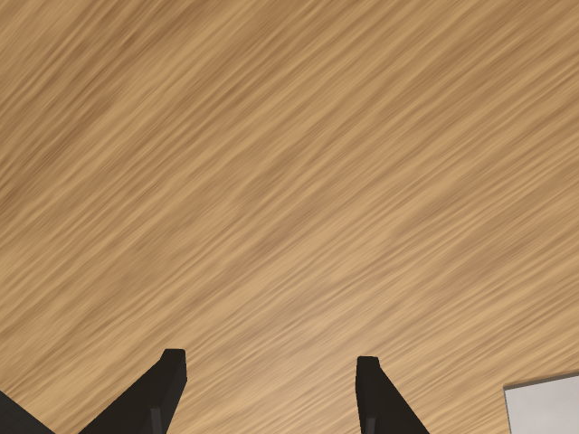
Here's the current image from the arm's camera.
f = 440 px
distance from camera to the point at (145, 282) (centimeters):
27
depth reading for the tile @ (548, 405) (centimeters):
28
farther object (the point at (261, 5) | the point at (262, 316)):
point at (262, 316)
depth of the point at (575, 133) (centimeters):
23
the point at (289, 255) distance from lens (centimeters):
26
